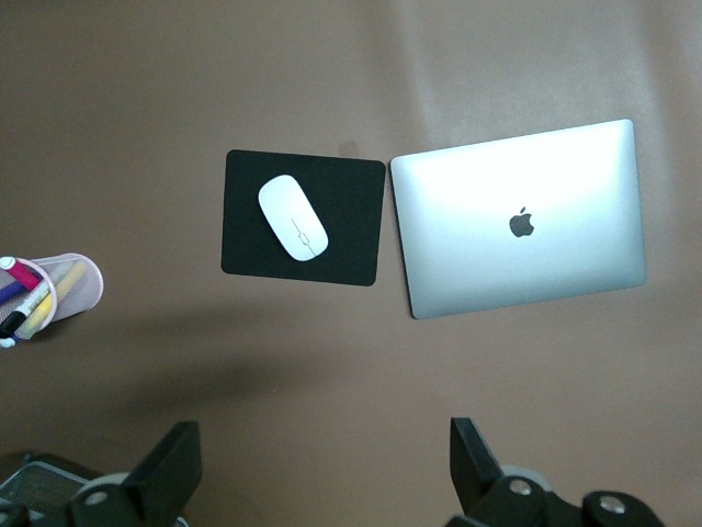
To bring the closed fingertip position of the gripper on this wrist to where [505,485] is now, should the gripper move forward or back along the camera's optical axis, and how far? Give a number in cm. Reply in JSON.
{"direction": "back", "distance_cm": 5.8}

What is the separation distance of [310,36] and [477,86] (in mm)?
215

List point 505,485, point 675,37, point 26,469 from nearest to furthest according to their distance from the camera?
point 505,485
point 675,37
point 26,469

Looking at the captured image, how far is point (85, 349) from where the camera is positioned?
58.5cm

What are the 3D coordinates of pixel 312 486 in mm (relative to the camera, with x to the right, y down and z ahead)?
(-60, 308, 596)

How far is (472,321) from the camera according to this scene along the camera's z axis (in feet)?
1.83

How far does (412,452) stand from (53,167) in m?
0.61

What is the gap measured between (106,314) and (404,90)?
0.49 m

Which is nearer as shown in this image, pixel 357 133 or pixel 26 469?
pixel 357 133

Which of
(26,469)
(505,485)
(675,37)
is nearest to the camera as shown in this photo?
(505,485)

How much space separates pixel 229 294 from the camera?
0.57m

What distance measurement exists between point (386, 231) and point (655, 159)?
1.131 ft

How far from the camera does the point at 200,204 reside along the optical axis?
553 mm

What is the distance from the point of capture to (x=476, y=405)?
572 mm

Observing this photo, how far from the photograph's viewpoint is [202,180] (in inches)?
21.62

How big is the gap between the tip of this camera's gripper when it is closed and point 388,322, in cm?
40.2

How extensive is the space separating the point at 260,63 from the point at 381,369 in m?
0.42

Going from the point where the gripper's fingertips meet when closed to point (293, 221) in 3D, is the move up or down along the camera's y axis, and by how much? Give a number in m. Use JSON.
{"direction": "up", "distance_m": 0.121}

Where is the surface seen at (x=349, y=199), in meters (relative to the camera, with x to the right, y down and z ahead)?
(-0.006, -0.088, 0.544)

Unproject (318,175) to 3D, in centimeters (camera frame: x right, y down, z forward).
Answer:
(-4.6, -11.9, 54.2)

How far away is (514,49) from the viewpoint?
20.26 inches

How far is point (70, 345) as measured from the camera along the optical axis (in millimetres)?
584

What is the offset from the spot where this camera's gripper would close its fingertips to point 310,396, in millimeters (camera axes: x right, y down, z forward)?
(-49, 113, 415)

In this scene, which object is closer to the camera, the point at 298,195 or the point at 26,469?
the point at 298,195

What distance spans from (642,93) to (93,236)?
2.369 ft

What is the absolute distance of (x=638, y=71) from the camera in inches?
20.14

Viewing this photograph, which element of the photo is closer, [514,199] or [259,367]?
[514,199]
